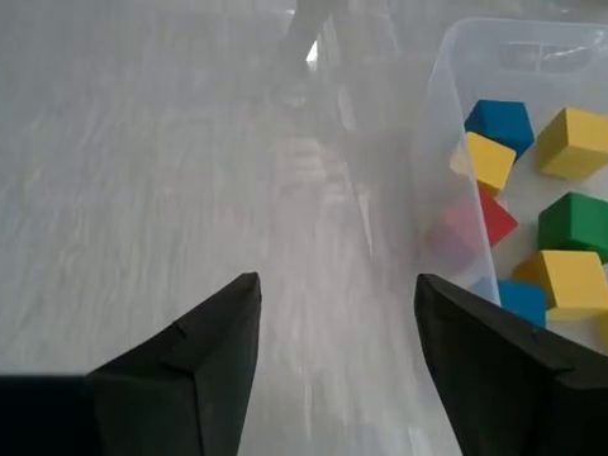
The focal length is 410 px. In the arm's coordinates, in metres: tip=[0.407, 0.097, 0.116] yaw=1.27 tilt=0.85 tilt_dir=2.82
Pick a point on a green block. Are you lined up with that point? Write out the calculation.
Green block: at (582, 219)
Where the gripper would land if it went straight down: (309, 372)
Offset right in the picture ≈ 0.144 m
Offset up in the picture ≈ 0.073 m
Picture right, in the arm's axes = (cos(yaw), sin(yaw)) = (cos(1.27), sin(1.27)) = (0.296, 0.955)
Picture up, in the arm's axes = (-sin(yaw), cos(yaw)) = (-0.955, 0.296)
Move = offset right * picture right + offset up * picture up = 0.144 * (0.296, 0.955) + 0.073 * (-0.955, 0.296) = (-0.027, 0.159) m
Target = tip + move = (0.407, 0.097) + (-0.027, 0.159) = (0.380, 0.256) m
Distance to move = sqrt((-0.027)^2 + 0.159^2) = 0.161 m
Lined up (within 0.02 m)? 0.161 >= 0.02, so no
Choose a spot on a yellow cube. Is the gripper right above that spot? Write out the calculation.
Yellow cube: at (576, 143)
Where the gripper would land if it went straight down: (309, 372)
Offset right in the picture ≈ 0.157 m
Offset up in the picture ≈ 0.124 m
Picture right, in the arm's axes = (cos(yaw), sin(yaw)) = (cos(1.27), sin(1.27)) = (0.296, 0.955)
Picture up, in the arm's axes = (-sin(yaw), cos(yaw)) = (-0.955, 0.296)
Move = offset right * picture right + offset up * picture up = 0.157 * (0.296, 0.955) + 0.124 * (-0.955, 0.296) = (-0.072, 0.187) m
Target = tip + move = (0.407, 0.097) + (-0.072, 0.187) = (0.335, 0.284) m
Distance to move = sqrt((-0.072)^2 + 0.187^2) = 0.200 m
Lined up (within 0.02 m)? 0.200 >= 0.02, so no
